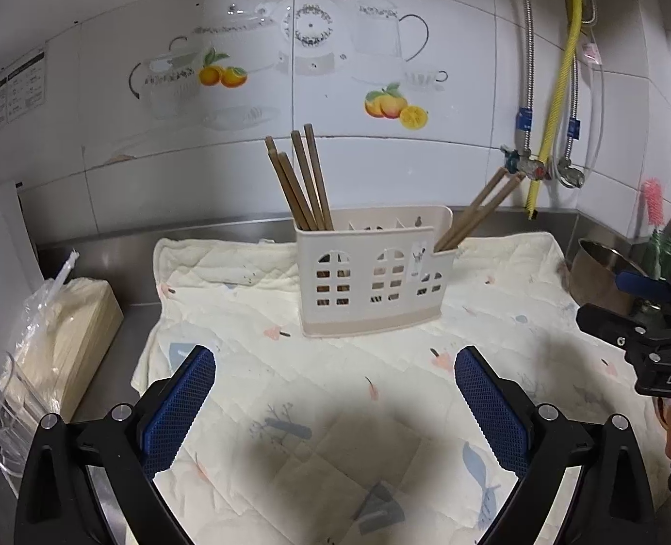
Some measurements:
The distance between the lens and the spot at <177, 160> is 35.0 centimetres.
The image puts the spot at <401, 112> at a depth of 37.9 centimetres.
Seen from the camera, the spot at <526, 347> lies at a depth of 33.1 centimetres.
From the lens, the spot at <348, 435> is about 24.7 centimetres away.
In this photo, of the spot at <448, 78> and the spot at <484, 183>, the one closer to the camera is the spot at <448, 78>.
